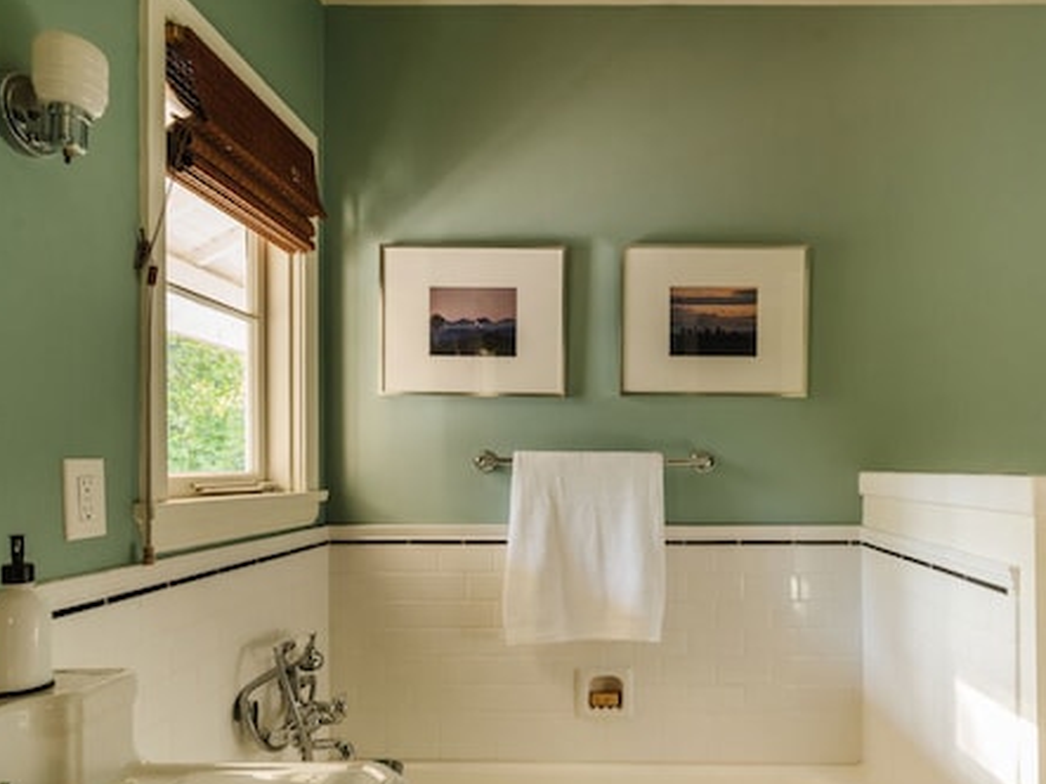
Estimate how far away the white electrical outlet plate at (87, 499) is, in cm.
100.6
